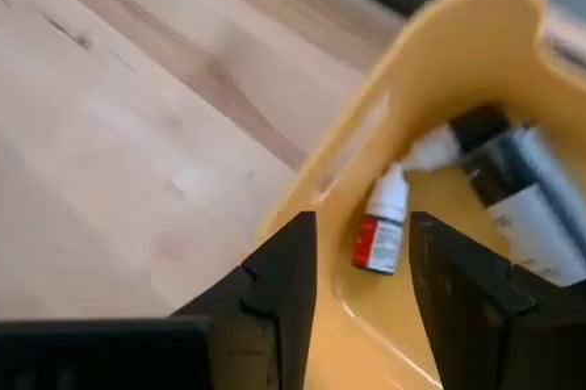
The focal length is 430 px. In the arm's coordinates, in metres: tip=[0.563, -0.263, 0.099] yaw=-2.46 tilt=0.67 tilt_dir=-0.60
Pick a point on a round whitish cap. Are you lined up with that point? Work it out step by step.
Round whitish cap: at (388, 200)
Where the gripper would land if it went straight down: (390, 246)
Offset right in the image: about -0.001 m
Offset up in the image: about 0.019 m
Image right, in the arm's axes = (cos(yaw), sin(yaw)) = (cos(-2.46), sin(-2.46)) = (-0.777, -0.630)
Image up, in the arm's axes = (-sin(yaw), cos(yaw)) = (0.630, -0.777)
Move = offset right * image right + offset up * image up = -0.001 * (-0.777, -0.630) + 0.019 * (0.630, -0.777) = (0.013, -0.014) m
Target = tip + move = (0.563, -0.263) + (0.013, -0.014) = (0.576, -0.277) m
Distance to move = sqrt(0.013^2 + (-0.014)^2) = 0.019 m
Lined up (within 0.02 m)? 0.019 < 0.02, so yes
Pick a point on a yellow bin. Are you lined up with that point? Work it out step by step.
Yellow bin: at (467, 59)
Where the gripper would land if it went straight down: (390, 246)
Offset right in the image: about 0.032 m
Offset up in the image: about 0.064 m
Image right, in the arm's axes = (cos(yaw), sin(yaw)) = (cos(-2.46), sin(-2.46)) = (-0.777, -0.630)
Image up, in the arm's axes = (-sin(yaw), cos(yaw)) = (0.630, -0.777)
Move = offset right * image right + offset up * image up = 0.032 * (-0.777, -0.630) + 0.064 * (0.630, -0.777) = (0.015, -0.070) m
Target = tip + move = (0.563, -0.263) + (0.015, -0.070) = (0.578, -0.333) m
Distance to move = sqrt(0.015^2 + (-0.070)^2) = 0.072 m
Lined up (within 0.02 m)? 0.072 >= 0.02, so no
